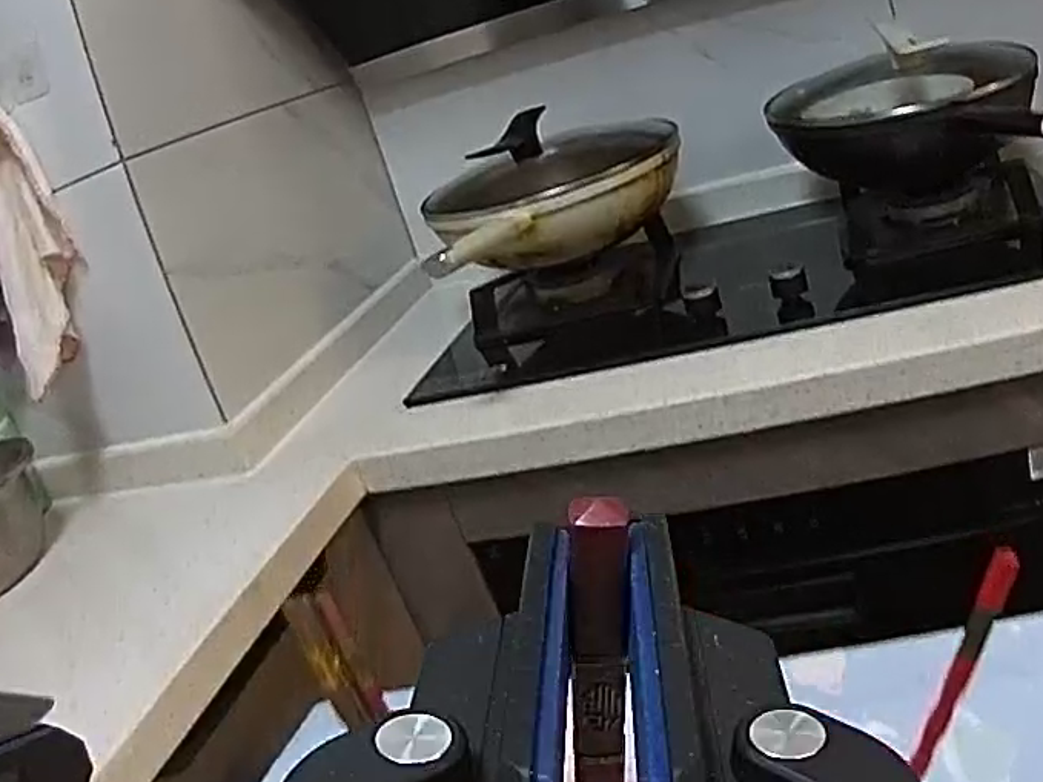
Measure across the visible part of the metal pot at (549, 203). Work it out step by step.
Real span ~ 29.0 cm
Edges: (431, 194), (673, 179)
Span in the image = sqrt((673 - 431)**2 + (194 - 179)**2) = 242 px
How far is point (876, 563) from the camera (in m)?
0.879
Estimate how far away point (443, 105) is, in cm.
139.5
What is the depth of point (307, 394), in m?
1.102
